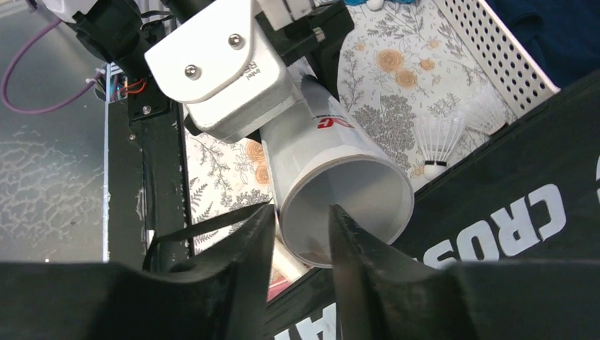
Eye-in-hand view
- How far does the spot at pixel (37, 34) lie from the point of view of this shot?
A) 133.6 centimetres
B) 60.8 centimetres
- B) 60.8 centimetres
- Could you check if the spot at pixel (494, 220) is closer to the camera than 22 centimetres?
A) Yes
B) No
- B) No
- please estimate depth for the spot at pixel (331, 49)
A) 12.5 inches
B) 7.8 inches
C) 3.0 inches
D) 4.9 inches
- B) 7.8 inches
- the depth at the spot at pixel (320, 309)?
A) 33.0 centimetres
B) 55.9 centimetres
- A) 33.0 centimetres
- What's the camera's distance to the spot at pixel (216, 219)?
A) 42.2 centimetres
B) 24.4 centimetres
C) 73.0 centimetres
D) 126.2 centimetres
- A) 42.2 centimetres
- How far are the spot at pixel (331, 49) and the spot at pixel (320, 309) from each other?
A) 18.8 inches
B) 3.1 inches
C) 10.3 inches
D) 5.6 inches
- C) 10.3 inches
